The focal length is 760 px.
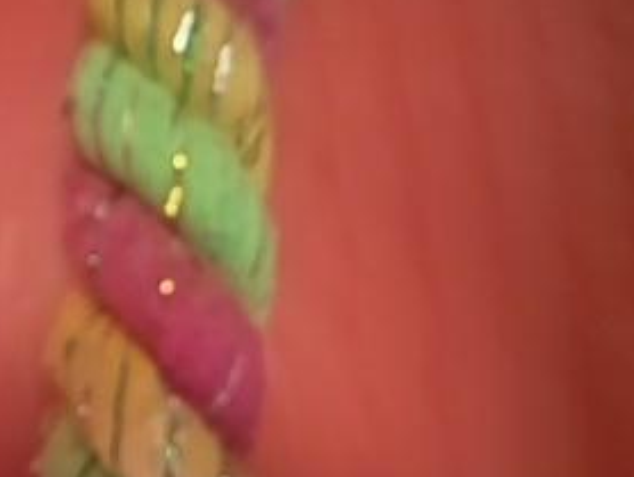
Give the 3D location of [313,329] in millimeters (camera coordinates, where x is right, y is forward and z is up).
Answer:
(0, 87, -10)

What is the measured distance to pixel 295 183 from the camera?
0.295 feet

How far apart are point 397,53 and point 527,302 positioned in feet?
0.108

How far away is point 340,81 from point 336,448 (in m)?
0.042

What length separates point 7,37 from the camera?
0.083m

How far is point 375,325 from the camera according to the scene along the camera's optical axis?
0.293ft

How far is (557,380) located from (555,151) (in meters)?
0.027

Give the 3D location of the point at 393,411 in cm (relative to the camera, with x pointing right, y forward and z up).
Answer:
(0.9, 8.8, -2.0)

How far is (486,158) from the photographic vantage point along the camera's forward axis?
97 millimetres

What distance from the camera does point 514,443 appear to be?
0.091 meters

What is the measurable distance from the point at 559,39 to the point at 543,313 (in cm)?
3.4

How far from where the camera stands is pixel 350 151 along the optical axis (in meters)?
0.092

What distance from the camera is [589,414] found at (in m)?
0.094

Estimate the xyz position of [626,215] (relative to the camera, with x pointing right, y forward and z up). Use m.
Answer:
(0.037, 0.100, 0.003)

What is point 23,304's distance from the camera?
3.03 inches

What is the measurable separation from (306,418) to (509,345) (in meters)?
0.026

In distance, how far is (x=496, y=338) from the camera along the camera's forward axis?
93 millimetres
